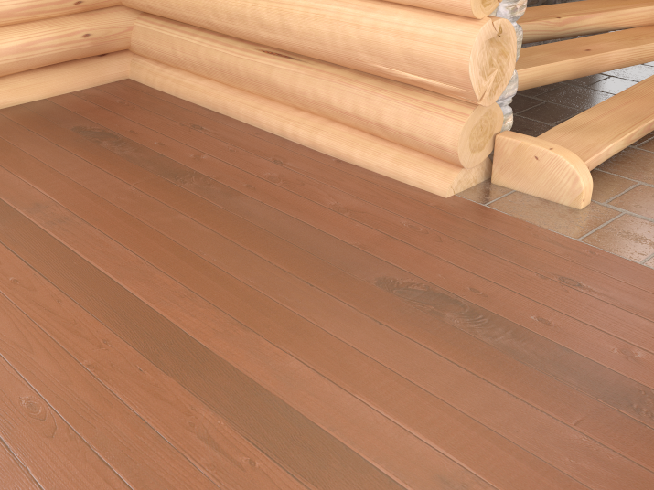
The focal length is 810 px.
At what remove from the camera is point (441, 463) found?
2472mm

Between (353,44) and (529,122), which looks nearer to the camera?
(353,44)

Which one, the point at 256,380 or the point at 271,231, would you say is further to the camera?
the point at 271,231

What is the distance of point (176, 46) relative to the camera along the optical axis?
5.60 m

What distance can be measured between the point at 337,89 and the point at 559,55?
134cm

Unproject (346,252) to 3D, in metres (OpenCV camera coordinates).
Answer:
(0.09, 0.03, 3.64)

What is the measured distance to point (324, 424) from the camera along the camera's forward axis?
2623 mm

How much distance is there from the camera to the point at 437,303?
10.7 feet

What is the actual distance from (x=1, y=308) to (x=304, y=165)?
1913 millimetres

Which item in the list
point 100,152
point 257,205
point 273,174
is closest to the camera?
point 257,205

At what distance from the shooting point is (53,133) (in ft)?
16.5

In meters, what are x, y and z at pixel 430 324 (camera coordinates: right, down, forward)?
(0.40, 0.30, 3.14)

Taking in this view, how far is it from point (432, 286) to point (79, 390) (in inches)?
57.8

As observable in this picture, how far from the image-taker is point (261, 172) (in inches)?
176

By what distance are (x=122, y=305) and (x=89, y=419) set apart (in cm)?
70

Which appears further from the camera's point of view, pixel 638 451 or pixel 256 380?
pixel 256 380

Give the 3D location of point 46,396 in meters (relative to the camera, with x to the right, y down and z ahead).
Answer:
(-0.96, 0.52, 2.74)

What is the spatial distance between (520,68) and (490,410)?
244 centimetres

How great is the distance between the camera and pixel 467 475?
2.43 metres

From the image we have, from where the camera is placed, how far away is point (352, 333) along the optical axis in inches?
121

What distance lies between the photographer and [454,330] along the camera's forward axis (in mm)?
3098

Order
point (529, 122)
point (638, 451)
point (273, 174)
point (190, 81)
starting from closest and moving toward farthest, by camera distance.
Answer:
point (638, 451) → point (273, 174) → point (529, 122) → point (190, 81)

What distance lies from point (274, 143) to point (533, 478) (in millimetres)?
2914
